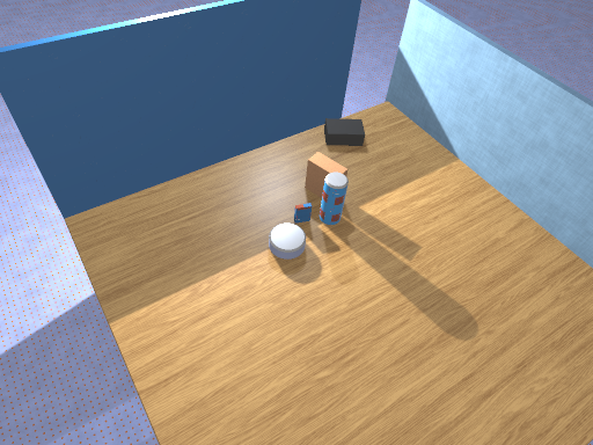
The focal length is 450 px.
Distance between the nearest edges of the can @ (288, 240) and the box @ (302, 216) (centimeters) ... 2.7 cm
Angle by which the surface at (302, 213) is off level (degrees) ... 89°
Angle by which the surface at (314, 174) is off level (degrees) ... 90°
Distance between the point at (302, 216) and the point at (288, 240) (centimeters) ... 9.1 cm
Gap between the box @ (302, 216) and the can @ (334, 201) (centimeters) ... 2.4 cm
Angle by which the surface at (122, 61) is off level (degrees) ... 90°
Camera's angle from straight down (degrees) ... 40°
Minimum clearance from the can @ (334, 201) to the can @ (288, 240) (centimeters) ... 7.0 cm
